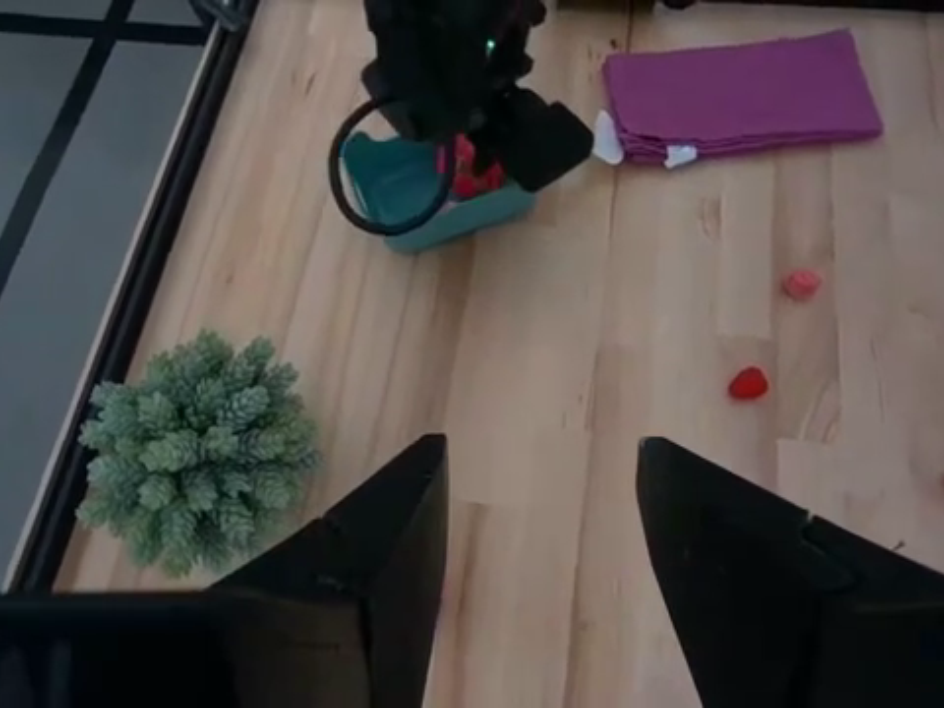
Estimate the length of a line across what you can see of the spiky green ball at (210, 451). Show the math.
Physical size ~ 14.3 cm
Opposite edges: (81, 521), (301, 403)
Size in pixels = sqrt((301 - 81)**2 + (521 - 403)**2) = 250 px
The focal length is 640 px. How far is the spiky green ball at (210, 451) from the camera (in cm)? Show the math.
Distance = focal length * physical size / size in pixels = 640 * 14.3 / 250 = 36.6 cm
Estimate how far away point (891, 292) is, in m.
0.506
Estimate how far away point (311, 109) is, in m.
0.608
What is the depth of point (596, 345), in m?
0.506
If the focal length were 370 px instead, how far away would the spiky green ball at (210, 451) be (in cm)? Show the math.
Distance = focal length * physical size / size in pixels = 370 * 14.3 / 250 = 21.2 cm
